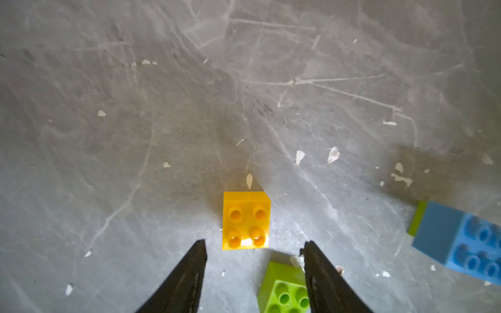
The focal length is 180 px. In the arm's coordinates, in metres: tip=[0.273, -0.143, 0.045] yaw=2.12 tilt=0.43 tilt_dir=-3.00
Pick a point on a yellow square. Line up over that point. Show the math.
Yellow square: pixel (246, 205)
Where the gripper would land: (247, 234)
Gap right in the picture ≈ 0.000 m
Gap up in the picture ≈ 0.016 m
Picture right, in the arm's axes = (cos(yaw), sin(yaw)) = (cos(2.12), sin(2.12)) = (-0.522, 0.853)
Picture up, in the arm's axes = (-sin(yaw), cos(yaw)) = (-0.853, -0.522)
Move = gap right · picture right + gap up · picture up = 0.000 · (-0.522, 0.853) + 0.016 · (-0.853, -0.522) = (-0.014, -0.008) m
New position = tip + move = (0.273, -0.143) + (-0.014, -0.008) = (0.259, -0.151) m
Distance to move = √((-0.014)² + (-0.008)²) = 0.016 m
Lined up to begin with (within 0.02 m)? 0.016 < 0.02, so yes
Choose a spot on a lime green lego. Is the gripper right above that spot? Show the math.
Lime green lego: pixel (421, 205)
Where the gripper would land: (247, 234)
Gap right in the picture ≈ 0.165 m
Gap up in the picture ≈ -0.002 m
Picture right, in the arm's axes = (cos(yaw), sin(yaw)) = (cos(2.12), sin(2.12)) = (-0.522, 0.853)
Picture up, in the arm's axes = (-sin(yaw), cos(yaw)) = (-0.853, -0.522)
Move = gap right · picture right + gap up · picture up = 0.165 · (-0.522, 0.853) + (-0.002) · (-0.853, -0.522) = (-0.084, 0.142) m
New position = tip + move = (0.273, -0.143) + (-0.084, 0.142) = (0.189, -0.001) m
Distance to move = √((-0.084)² + 0.142²) = 0.165 m
Lined up (within 0.02 m)? 0.165 ≥ 0.02, so no
